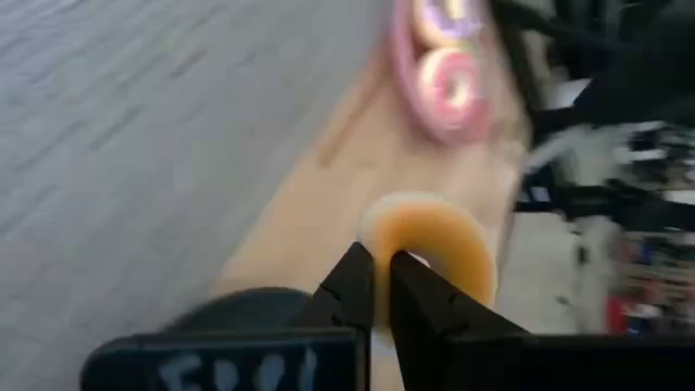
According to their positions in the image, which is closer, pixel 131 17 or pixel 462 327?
pixel 462 327

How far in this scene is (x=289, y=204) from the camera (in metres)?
0.26

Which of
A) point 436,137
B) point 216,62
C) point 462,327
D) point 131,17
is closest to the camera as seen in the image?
point 462,327

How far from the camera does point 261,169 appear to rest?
0.25 metres

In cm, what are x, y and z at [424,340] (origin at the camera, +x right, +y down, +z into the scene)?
(1.4, 2.7, 6.8)

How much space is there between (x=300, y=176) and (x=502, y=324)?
8.88 inches

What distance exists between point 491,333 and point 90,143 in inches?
7.96

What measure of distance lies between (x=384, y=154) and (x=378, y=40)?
124 mm

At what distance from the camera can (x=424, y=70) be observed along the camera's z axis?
387 millimetres

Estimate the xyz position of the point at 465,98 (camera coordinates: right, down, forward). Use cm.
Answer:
(13.8, -12.2, 42.1)

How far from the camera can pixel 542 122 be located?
677mm

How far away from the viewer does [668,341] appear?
0.04m

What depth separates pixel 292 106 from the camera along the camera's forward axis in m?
0.28

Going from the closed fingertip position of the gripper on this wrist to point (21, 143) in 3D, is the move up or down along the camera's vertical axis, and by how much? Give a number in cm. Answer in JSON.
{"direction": "up", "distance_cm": 4.4}

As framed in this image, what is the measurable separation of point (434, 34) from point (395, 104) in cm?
9.4

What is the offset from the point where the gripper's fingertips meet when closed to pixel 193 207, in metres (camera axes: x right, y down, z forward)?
(-0.105, -0.014, 0.102)

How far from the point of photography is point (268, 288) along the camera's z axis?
23.8cm

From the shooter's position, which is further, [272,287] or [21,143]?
[272,287]

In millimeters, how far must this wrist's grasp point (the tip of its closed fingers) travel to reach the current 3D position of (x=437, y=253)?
18

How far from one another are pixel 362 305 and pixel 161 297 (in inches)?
6.59

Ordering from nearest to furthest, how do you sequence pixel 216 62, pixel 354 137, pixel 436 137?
pixel 216 62
pixel 354 137
pixel 436 137

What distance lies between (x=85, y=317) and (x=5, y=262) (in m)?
0.04

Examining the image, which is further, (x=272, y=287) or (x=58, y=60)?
(x=272, y=287)

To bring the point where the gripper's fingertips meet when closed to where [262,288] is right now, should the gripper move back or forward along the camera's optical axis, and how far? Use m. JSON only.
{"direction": "forward", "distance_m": 0.126}

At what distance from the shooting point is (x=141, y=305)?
0.18 metres

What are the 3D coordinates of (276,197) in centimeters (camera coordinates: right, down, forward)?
(-5.4, -0.2, 25.6)

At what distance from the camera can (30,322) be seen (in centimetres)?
15.4
